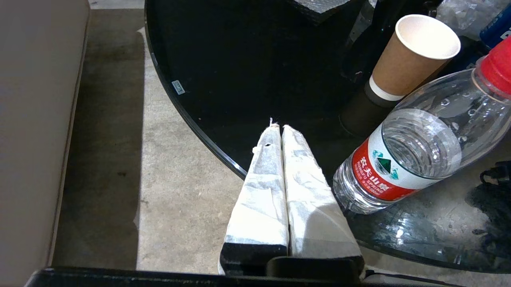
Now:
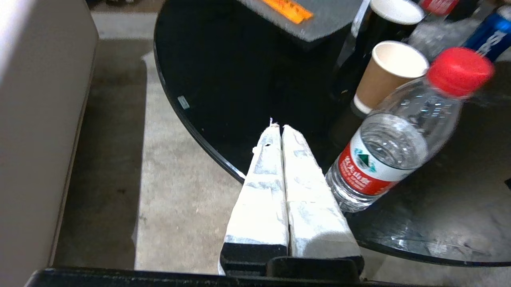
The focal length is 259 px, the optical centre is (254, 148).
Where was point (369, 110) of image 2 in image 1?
[387, 95]
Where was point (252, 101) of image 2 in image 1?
[255, 85]
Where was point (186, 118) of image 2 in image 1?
[181, 105]
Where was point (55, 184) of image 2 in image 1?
[50, 171]
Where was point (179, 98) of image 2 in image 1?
[174, 82]
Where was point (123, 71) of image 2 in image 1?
[120, 45]
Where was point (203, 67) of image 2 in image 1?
[199, 44]
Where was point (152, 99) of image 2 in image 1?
[151, 76]
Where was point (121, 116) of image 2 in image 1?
[119, 95]
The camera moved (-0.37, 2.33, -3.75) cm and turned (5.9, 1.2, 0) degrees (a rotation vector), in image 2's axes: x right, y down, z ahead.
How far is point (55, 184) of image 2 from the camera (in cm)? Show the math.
In image 1: (50, 171)
Lens distortion: small
Corrected for the turn = (50, 171) rotated by (-5.9, -1.2, 0) degrees = (38, 199)
Shift in x = 38 − 55 = -17 px
Pixels from centre = 38 − 254 = -216 px
Depth = (focal length × move right − pixels from centre × move ahead) ÷ shift = (259 × (-0.37) − (-216) × (-3.75)) ÷ (-17) = (-95.83 − 810) ÷ (-17) = -905.83 ÷ (-17) = 53.3 cm
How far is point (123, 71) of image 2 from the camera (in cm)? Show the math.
In image 1: (120, 45)
Lens distortion: small
Corrected for the turn = (120, 45) rotated by (-5.9, -1.2, 0) degrees = (118, 74)
Shift in x = 118 − 123 = -5 px, too small to triangulate
Depth by eye ≈ 102.1 cm
